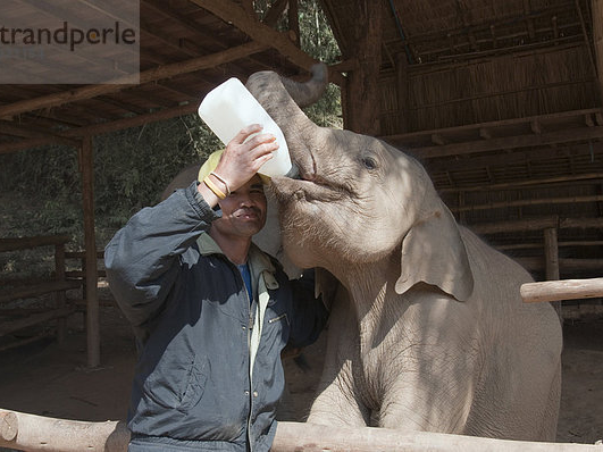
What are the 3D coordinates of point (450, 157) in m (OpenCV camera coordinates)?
(1.99, -0.92, 8.08)

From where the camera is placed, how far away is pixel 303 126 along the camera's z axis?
213 centimetres

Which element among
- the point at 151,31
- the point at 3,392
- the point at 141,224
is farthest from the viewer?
the point at 3,392

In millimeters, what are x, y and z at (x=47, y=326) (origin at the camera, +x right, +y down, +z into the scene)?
(-4171, 1648, 10005)

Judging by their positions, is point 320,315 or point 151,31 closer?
point 320,315

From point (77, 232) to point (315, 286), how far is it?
14433mm

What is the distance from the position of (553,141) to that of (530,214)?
214cm

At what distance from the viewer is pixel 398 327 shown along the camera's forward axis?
2.34m

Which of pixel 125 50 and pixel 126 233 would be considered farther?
pixel 125 50

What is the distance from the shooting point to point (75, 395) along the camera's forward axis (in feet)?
21.7

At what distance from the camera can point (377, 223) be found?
7.13ft

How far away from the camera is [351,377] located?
2482 mm

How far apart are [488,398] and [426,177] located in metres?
1.00

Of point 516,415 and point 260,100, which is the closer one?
point 260,100

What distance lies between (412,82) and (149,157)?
10060 mm

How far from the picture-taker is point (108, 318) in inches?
437

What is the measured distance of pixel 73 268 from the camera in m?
14.8

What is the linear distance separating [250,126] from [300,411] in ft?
14.5

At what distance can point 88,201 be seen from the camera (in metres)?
8.11

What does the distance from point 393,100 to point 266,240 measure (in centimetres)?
539

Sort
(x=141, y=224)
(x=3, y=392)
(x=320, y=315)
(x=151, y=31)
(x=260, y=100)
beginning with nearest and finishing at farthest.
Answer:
(x=141, y=224) → (x=260, y=100) → (x=320, y=315) → (x=151, y=31) → (x=3, y=392)

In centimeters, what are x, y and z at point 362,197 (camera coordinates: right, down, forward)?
(22, -10, 216)

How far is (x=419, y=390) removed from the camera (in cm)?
221
